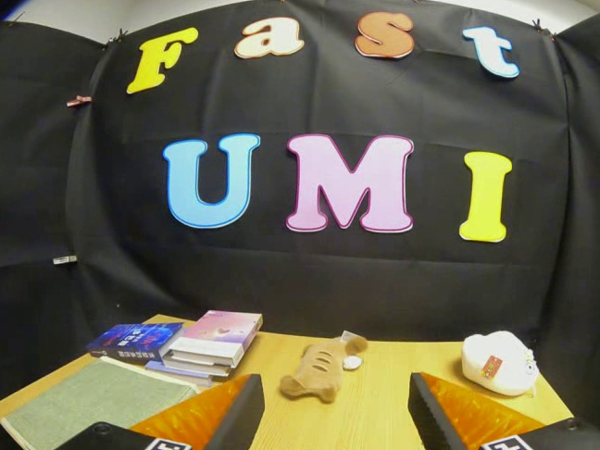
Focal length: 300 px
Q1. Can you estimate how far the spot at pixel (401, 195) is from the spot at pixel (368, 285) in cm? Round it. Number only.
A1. 31

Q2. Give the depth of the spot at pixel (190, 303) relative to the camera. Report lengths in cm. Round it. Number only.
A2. 100

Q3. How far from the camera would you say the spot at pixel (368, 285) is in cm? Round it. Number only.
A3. 85

